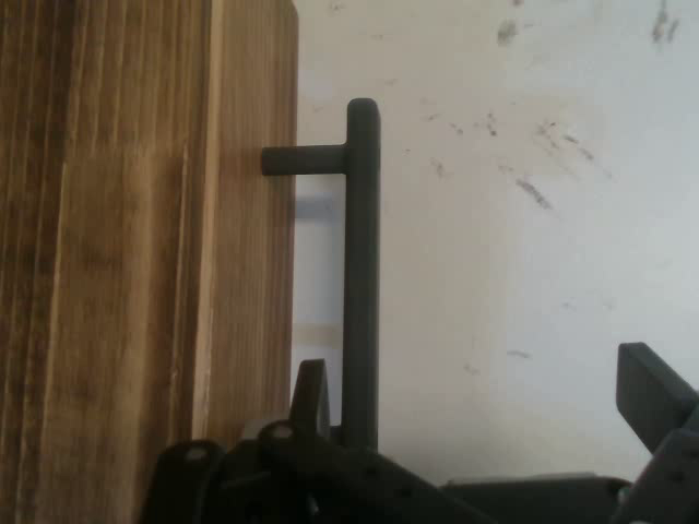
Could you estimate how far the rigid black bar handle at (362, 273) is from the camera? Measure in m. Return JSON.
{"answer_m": 0.29}
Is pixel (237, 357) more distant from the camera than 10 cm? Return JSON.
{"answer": true}
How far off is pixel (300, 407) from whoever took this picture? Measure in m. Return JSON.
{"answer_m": 0.15}
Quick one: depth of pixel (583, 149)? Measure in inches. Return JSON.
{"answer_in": 14}
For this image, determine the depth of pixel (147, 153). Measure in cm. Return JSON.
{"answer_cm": 25}
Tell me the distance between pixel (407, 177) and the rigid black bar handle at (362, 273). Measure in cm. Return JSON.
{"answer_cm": 10}
